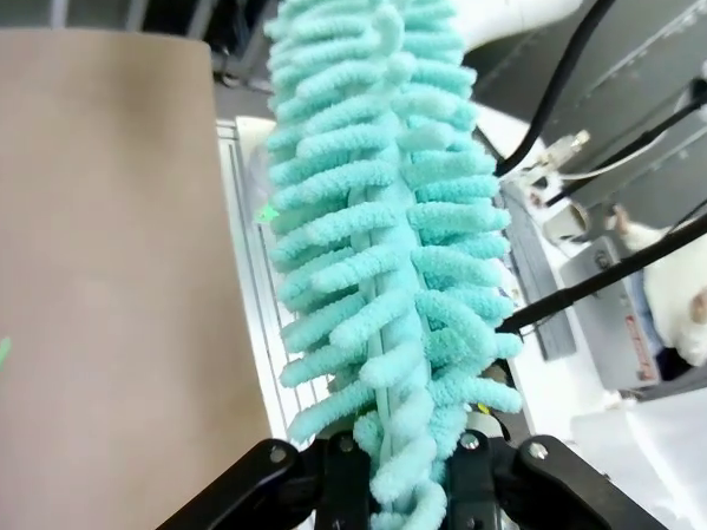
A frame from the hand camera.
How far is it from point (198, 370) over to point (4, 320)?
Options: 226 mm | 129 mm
226 mm
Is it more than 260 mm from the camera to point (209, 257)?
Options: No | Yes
Yes
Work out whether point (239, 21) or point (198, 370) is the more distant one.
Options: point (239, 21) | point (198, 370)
point (239, 21)
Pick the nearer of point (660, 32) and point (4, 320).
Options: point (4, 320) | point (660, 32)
point (4, 320)
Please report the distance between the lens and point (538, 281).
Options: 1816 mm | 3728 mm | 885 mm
885 mm
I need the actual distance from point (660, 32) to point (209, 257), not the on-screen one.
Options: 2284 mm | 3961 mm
2284 mm
